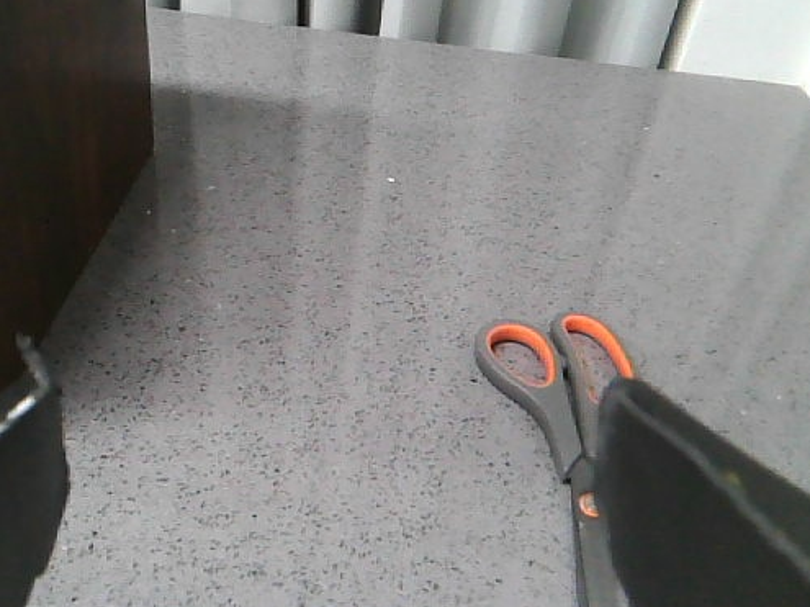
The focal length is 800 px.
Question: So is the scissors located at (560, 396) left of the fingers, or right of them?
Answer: right

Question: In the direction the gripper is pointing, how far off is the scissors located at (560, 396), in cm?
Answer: 21.9 cm

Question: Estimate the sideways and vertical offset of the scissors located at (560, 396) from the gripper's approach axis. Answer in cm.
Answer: right: 10.3 cm and down: 14.0 cm

